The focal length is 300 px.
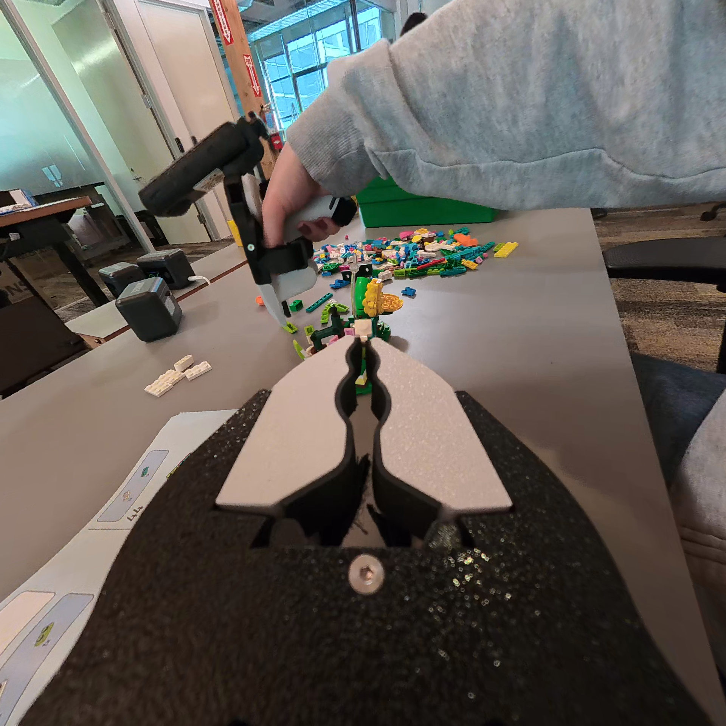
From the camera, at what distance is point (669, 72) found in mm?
175

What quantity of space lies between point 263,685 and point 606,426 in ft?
0.719

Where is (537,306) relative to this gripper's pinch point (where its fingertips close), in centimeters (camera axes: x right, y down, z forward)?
(17.4, -4.7, 16.1)

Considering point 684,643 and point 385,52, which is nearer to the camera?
point 684,643

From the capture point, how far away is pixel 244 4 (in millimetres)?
3953

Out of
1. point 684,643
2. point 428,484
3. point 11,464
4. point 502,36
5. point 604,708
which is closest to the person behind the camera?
point 604,708

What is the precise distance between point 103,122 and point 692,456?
19.118ft

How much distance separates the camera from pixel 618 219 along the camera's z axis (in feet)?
7.866

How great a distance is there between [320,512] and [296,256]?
264 mm

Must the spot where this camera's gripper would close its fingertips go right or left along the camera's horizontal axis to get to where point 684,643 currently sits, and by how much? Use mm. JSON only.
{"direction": "right", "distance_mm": 117}

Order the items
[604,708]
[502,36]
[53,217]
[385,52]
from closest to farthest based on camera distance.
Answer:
[604,708], [502,36], [385,52], [53,217]

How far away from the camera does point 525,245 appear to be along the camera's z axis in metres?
0.434

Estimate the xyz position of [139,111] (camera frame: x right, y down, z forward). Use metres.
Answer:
(-2.622, -2.950, 3.570)

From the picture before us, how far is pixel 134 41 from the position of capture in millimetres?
3192

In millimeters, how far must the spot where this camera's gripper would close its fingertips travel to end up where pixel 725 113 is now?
252

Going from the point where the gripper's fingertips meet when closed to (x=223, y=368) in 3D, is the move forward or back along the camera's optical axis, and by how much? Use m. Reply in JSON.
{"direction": "forward", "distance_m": 0.170}

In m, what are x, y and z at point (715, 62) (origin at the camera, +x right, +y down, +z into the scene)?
(0.194, -0.165, 0.168)

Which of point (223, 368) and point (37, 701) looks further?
point (223, 368)

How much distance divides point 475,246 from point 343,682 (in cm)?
48.3

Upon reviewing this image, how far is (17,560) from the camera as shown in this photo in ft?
0.598

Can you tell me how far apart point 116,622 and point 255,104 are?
13.583 ft

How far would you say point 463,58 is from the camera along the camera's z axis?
8.14 inches

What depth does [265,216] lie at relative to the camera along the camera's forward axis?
278mm

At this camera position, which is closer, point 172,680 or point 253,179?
point 172,680

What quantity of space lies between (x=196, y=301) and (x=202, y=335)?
135 mm

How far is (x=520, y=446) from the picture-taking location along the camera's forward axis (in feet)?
0.253

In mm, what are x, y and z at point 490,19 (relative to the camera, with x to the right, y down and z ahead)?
(81, -218, 194)
